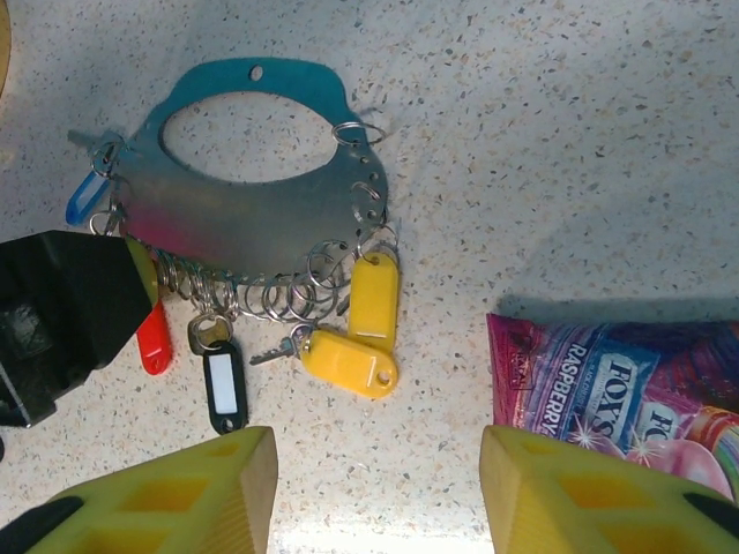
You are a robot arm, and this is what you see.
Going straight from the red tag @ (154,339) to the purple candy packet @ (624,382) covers 22 cm.
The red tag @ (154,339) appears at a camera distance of 25 cm.
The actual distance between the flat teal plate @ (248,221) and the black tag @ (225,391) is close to 9 cm.
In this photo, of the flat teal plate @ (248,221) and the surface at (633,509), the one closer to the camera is the surface at (633,509).
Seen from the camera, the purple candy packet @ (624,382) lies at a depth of 14 cm.
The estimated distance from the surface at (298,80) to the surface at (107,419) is 22 cm.
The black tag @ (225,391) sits 23 cm from the camera.
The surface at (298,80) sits 23 cm from the camera.
